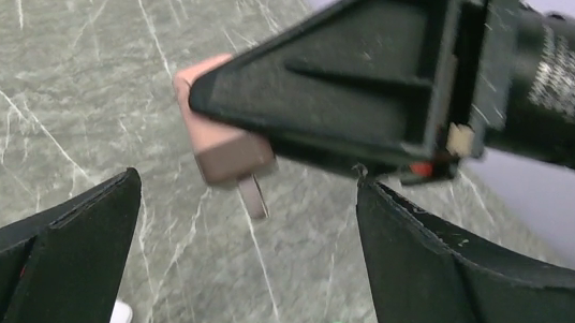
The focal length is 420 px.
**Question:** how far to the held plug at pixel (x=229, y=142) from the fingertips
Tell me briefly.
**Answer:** The distance separating the held plug at pixel (x=229, y=142) from the fingertips is 1.8 cm.

